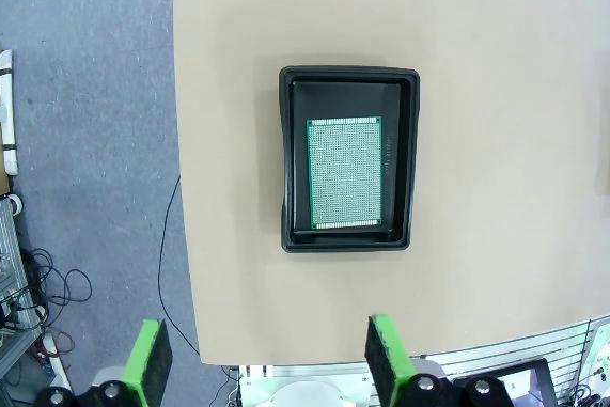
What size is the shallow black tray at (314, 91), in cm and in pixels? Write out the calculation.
Real size ≈ 18.8 cm
Opposite edges: (349, 66), (349, 250)
Apparent size = 250 - 66 = 184 px
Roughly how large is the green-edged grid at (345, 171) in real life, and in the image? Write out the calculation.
Real size ≈ 11.8 cm
Opposite edges: (343, 118), (348, 226)
Apparent size = sqrt((348 - 343)^2 + (226 - 118)^2) = 108 px
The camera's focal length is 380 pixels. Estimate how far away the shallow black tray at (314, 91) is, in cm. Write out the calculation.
Distance = focal length * real size / apparent size = 380 * 18.8 / 184 = 38.8 cm
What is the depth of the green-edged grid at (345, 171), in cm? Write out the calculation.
Distance = focal length * real size / apparent size = 380 * 11.8 / 108 = 41.5 cm
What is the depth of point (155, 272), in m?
1.388
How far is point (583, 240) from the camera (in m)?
0.427
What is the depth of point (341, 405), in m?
0.618
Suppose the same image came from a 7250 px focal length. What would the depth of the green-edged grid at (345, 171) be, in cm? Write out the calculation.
Distance = focal length * real size / apparent size = 7250 * 11.8 / 108 = 792.1 cm
